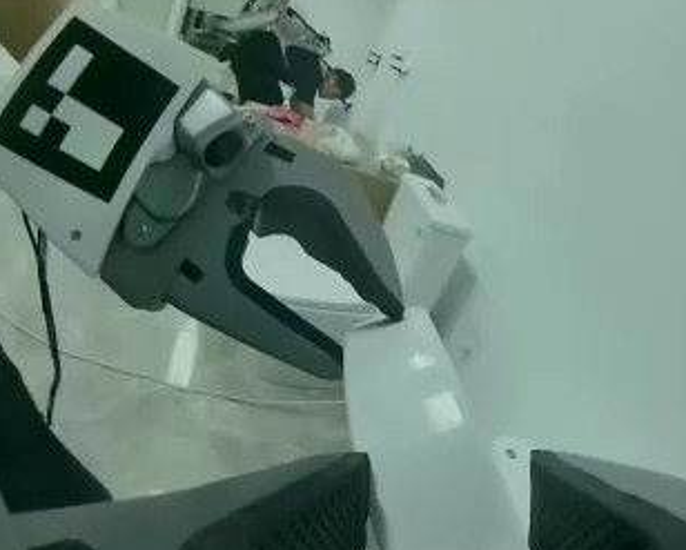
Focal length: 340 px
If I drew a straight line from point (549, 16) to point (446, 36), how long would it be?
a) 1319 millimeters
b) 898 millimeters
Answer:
b
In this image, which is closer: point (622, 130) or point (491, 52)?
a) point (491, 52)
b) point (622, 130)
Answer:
b
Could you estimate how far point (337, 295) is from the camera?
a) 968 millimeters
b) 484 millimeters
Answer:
a
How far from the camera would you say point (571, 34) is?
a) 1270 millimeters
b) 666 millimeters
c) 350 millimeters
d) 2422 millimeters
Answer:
b
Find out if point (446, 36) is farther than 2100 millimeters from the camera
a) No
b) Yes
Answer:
a
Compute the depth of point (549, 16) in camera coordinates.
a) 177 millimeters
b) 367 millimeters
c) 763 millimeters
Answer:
c
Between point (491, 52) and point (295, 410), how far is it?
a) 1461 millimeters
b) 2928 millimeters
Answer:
a
